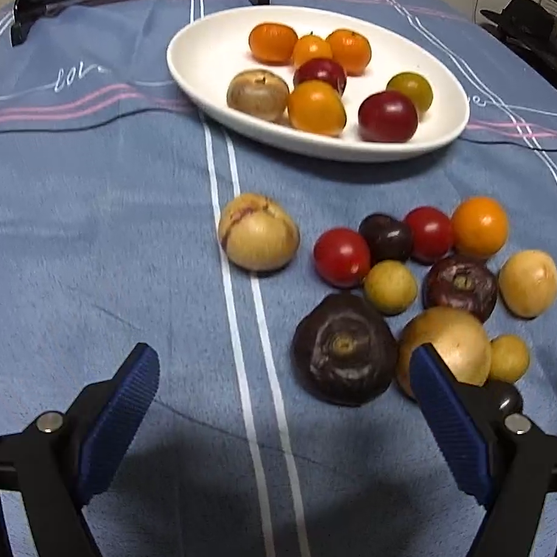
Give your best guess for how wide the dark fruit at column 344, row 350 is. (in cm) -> Something like 4.4 cm.
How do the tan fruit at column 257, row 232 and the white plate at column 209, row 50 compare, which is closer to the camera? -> The tan fruit sits closer.
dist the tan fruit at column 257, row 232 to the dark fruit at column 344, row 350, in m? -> roughly 0.064 m
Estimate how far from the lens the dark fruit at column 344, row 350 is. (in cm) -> Looks like 14.6 cm.
